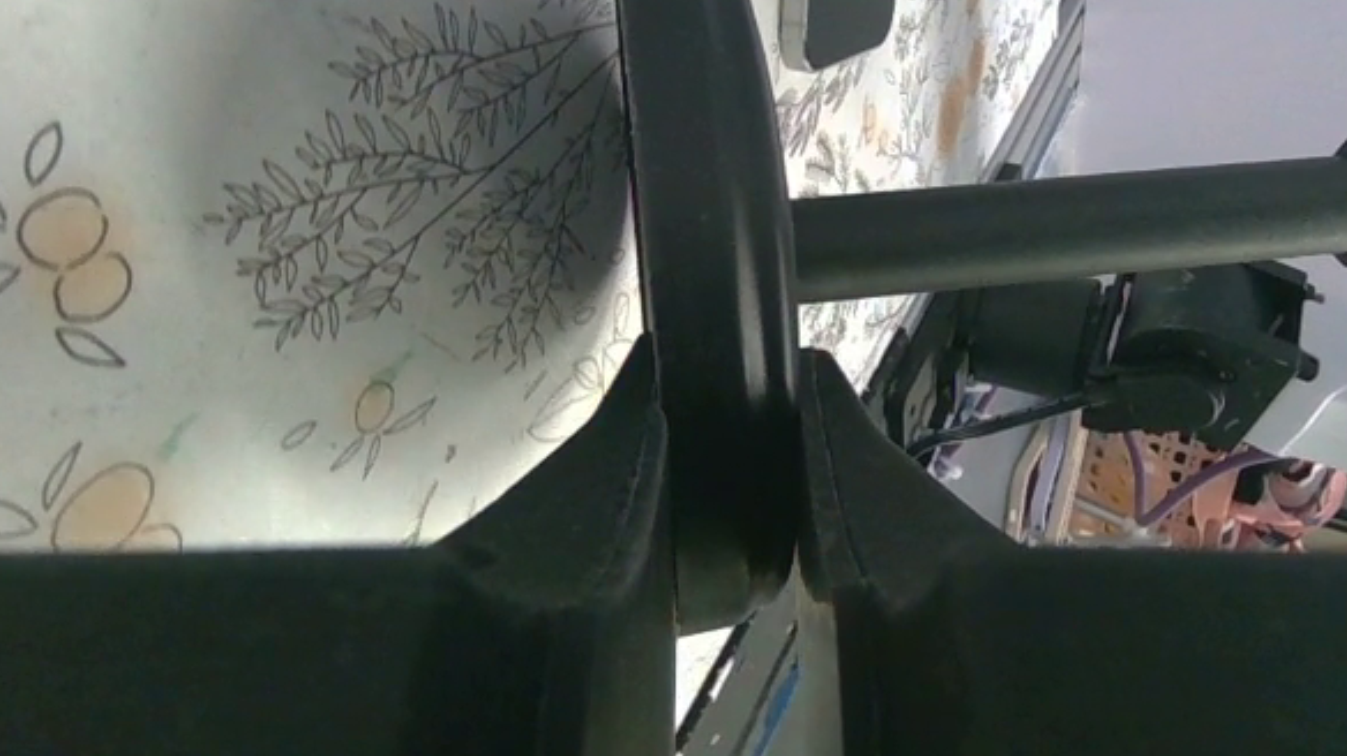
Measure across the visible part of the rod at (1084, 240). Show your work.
Real size ≈ 1.6 cm
Edge pixels: (1079, 179), (1087, 276)
Size in the image = √((1087 - 1079)² + (276 - 179)²) = 97 px
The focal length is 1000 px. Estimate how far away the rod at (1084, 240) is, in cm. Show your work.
Depth = focal length · real size / size in the image = 1000 · 1.6 / 97 = 16.5 cm
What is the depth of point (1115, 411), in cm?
44.5
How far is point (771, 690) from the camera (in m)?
0.357
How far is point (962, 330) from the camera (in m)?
0.480
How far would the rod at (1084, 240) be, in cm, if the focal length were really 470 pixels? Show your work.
Depth = focal length · real size / size in the image = 470 · 1.6 / 97 = 7.8 cm
